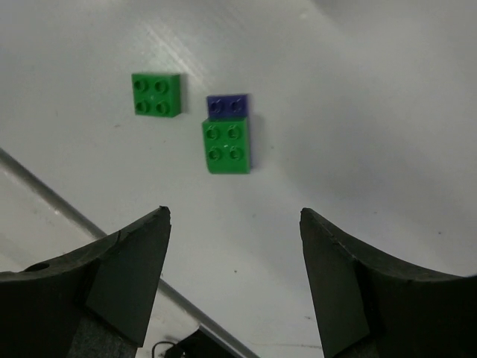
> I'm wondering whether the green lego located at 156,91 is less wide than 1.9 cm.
nope
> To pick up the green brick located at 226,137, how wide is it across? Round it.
~3 cm
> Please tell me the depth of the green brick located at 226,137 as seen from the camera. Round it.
~22 cm
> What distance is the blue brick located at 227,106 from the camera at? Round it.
~23 cm
